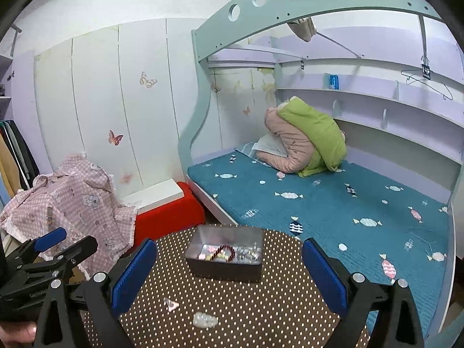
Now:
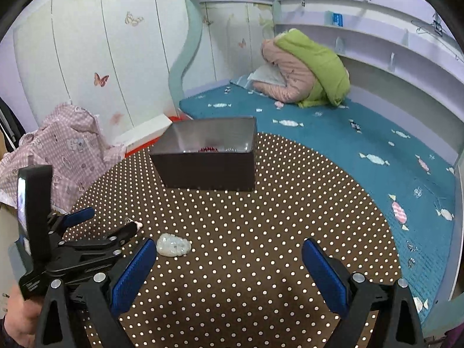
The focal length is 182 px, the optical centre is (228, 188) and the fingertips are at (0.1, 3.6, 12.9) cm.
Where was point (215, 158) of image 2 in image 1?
[234, 265]
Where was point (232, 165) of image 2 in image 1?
[245, 270]
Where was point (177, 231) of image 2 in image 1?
[207, 311]
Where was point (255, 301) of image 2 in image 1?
out of view
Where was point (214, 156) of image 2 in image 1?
[232, 265]
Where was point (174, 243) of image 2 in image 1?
[206, 320]
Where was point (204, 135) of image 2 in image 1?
[222, 235]
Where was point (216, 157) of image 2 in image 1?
[235, 265]
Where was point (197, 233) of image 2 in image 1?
[221, 312]
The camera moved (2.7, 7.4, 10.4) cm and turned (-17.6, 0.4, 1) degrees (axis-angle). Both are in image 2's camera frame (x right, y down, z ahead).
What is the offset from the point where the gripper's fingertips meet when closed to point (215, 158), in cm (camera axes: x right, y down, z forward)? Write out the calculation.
In image 1: (234, 265)
Lens distortion: too large to triangulate
Depth by eye ≈ 21.6 cm
Right of the camera = (x − centre x) × depth ÷ focal length = (215 − 228) × 21.6 ÷ 182 = -1.5 cm
Down from the camera = (y − centre y) × depth ÷ focal length = (158 − 188) × 21.6 ÷ 182 = -3.6 cm
Offset = (right, down, depth) − fingertips = (-1.5, -3.6, 21.6) − (0.1, 3.6, 12.9) = (-1.6, -7.2, 8.7) cm
Is that point where the fingertips would close? no
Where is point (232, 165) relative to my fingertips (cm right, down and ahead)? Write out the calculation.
In image 1: (245, 270)
Lens distortion: too large to triangulate
Depth by eye ≈ 22.1 cm
Right of the camera = (x − centre x) × depth ÷ focal length = (232 − 228) × 22.1 ÷ 182 = 0.5 cm
Down from the camera = (y − centre y) × depth ÷ focal length = (165 − 188) × 22.1 ÷ 182 = -2.8 cm
Offset = (right, down, depth) − fingertips = (0.5, -2.8, 22.1) − (0.1, 3.6, 12.9) = (0.4, -6.4, 9.2) cm
Is that point where the fingertips would close? no
